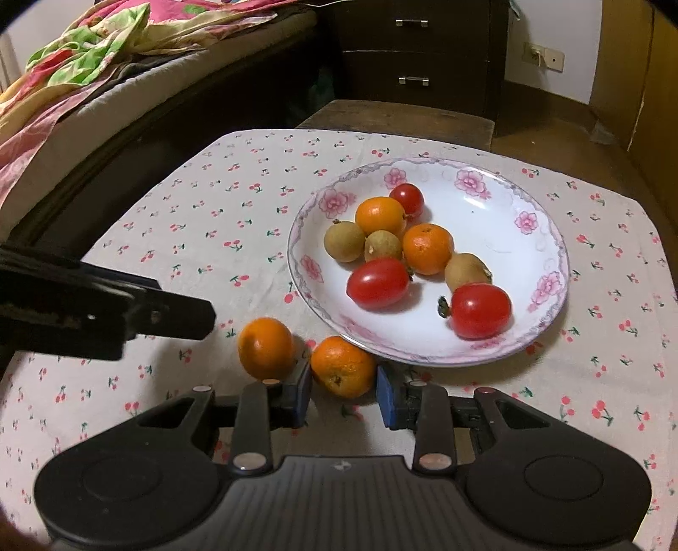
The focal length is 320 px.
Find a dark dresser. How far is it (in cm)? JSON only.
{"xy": [439, 54], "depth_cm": 69.3}
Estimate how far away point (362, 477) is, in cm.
5.3
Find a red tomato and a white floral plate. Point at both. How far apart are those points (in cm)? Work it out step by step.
Red tomato: pixel (380, 282), depth: about 17.7 cm
White floral plate: pixel (493, 221), depth: about 22.2 cm
Gap across the image: about 10.9 cm
Depth gap = 22.2 - 17.7 = 4.5 cm
Straight-line distance = sqrt(gap across the image^2 + depth gap^2) = sqrt(10.9^2 + 4.5^2) = 11.8 cm
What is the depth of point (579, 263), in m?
0.20
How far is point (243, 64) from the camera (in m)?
0.50
